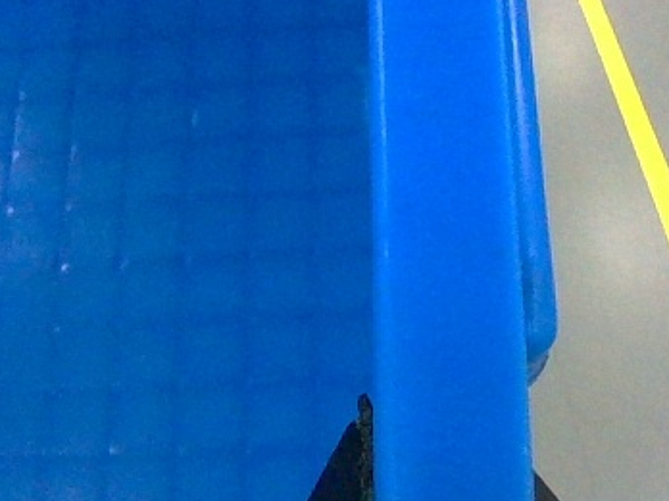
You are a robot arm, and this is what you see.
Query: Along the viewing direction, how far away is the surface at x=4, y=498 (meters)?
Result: The camera is 0.239 m from the surface at x=4, y=498.
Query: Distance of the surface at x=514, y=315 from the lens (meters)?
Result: Approximately 0.079 m.
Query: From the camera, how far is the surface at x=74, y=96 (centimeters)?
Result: 27.8 cm.
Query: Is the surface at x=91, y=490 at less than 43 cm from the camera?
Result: yes
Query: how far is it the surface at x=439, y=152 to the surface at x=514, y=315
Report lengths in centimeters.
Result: roughly 2.0 cm
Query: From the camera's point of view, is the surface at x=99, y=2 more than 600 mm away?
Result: no
